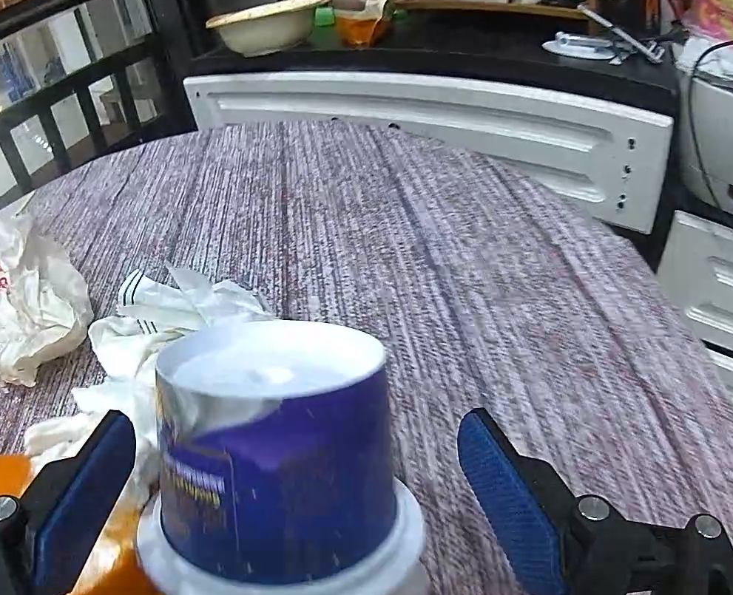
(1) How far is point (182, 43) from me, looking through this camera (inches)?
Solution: about 44.5in
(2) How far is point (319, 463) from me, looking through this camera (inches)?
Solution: about 3.9in
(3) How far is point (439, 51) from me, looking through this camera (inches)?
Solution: about 19.7in
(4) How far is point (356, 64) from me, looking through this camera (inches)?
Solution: about 22.3in
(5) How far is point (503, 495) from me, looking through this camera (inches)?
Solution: about 3.6in
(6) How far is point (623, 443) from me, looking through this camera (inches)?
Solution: about 6.5in
